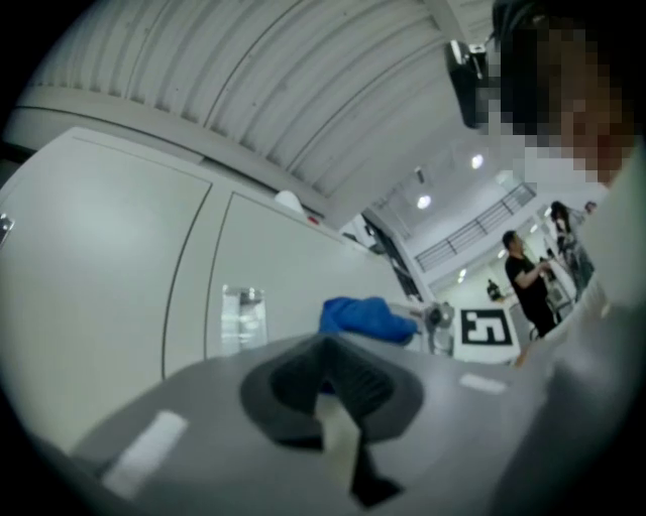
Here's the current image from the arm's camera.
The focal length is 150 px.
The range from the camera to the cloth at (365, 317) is 15.6 centimeters.
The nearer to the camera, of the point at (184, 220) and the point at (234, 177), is the point at (184, 220).
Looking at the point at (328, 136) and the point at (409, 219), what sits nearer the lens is the point at (328, 136).
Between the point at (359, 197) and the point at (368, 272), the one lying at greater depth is the point at (359, 197).
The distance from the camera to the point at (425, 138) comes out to 85.1 centimeters.
